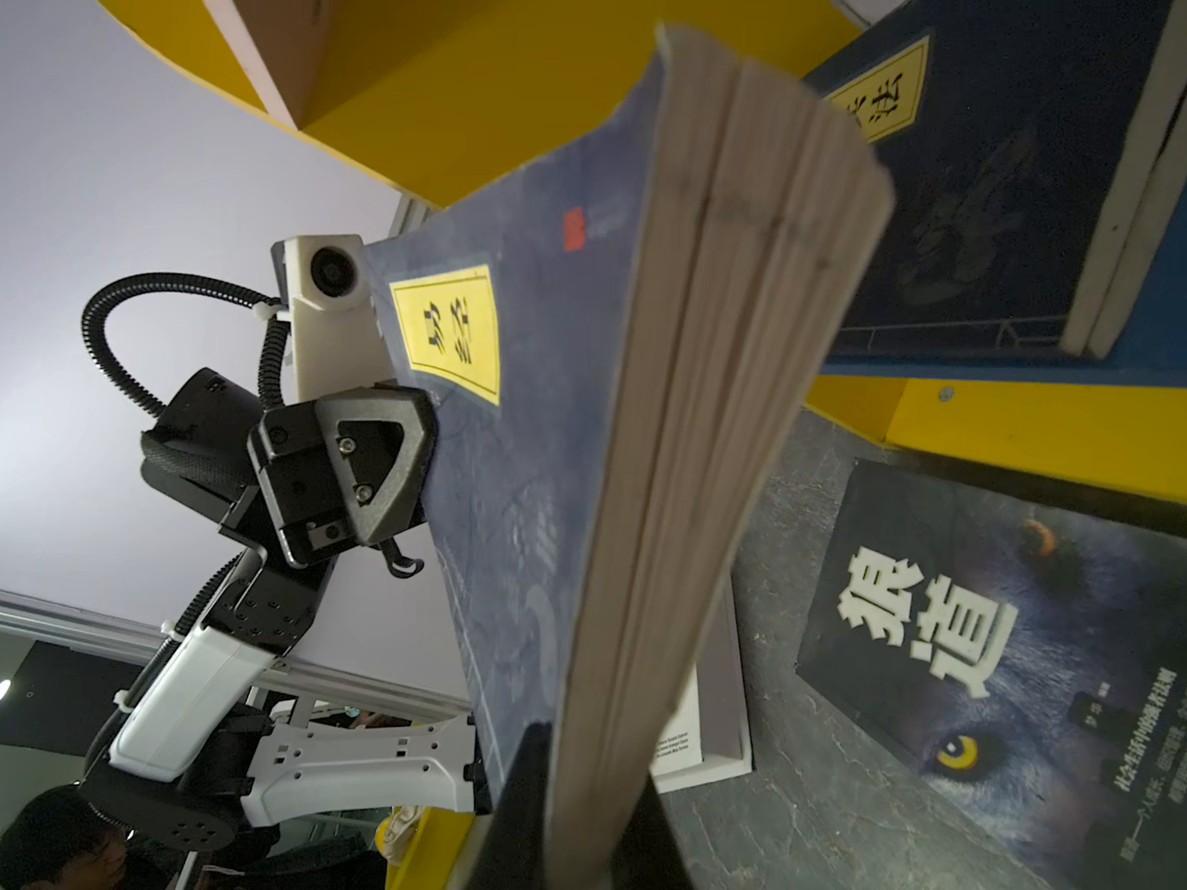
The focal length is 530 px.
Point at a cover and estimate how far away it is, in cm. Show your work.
Position in the image: (1074, 662)
Edges: (1029, 865), (1114, 523)
Span in pixels = √((1114 − 1029)² + (865 − 523)²) = 352 px
Real span ≈ 14.4 cm
Distance from the camera = focal length × real span / span in pixels = 530 × 14.4 / 352 = 21.7 cm
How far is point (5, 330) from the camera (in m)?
0.59
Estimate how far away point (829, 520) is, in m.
0.40
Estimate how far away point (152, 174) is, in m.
0.57
